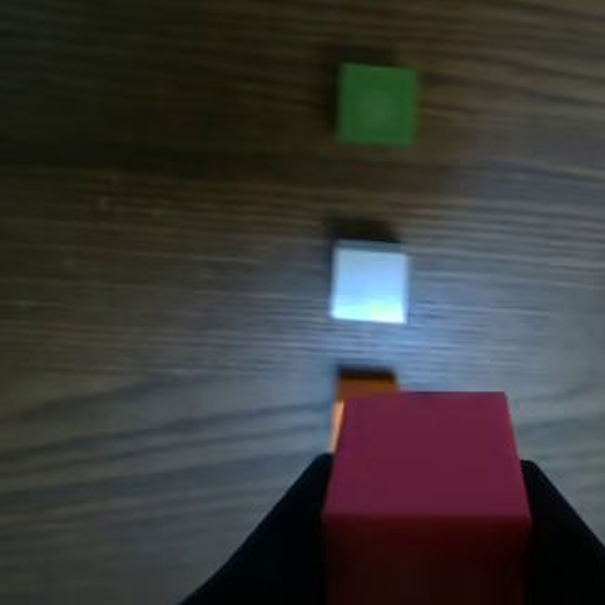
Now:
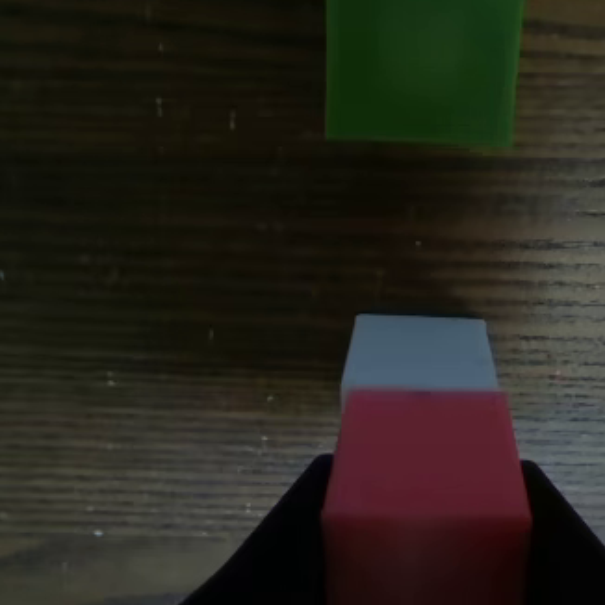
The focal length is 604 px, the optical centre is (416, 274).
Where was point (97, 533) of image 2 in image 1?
[180, 372]
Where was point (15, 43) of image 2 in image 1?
[186, 100]
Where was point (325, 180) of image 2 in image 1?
[326, 170]
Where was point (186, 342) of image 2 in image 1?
[248, 253]
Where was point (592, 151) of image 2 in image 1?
[452, 161]
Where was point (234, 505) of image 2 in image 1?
[263, 354]
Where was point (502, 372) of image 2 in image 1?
[411, 274]
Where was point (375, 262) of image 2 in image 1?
[348, 212]
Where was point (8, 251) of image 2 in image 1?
[162, 200]
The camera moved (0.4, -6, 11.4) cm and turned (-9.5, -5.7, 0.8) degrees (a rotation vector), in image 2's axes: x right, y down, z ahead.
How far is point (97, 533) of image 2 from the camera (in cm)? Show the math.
In image 1: (180, 372)
Lens distortion: small
Without the rotation = (180, 372) rotated by (9.5, 5.7, -0.8) degrees = (250, 272)
Shift in y = 272 − 533 = -261 px
Pixels from centre = 272 − 274 = -2 px
Depth = (focal length × move down − pixels from centre × move ahead) / shift = (604 × (-6) − (-2) × 11.4) / (-261) = (-3624 − (-22.8)) / (-261) = -3601.2 / (-261) = 13.8 cm
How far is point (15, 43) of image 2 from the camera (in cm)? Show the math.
In image 1: (186, 100)
Lens distortion: small
Without the rotation = (186, 100) rotated by (9.5, 5.7, -0.8) degrees = (237, -4)
Shift in x = 237 − 15 = 222 px
Pixels from centre = 237 − 416 = -179 px
Depth = (focal length × move right − pixels from centre × move ahead) / shift = (604 × 0.4 − (-179) × 11.4) / 222 = (241.6 − (-2040.6)) / 222 = 2282.2 / 222 = 10.3 cm
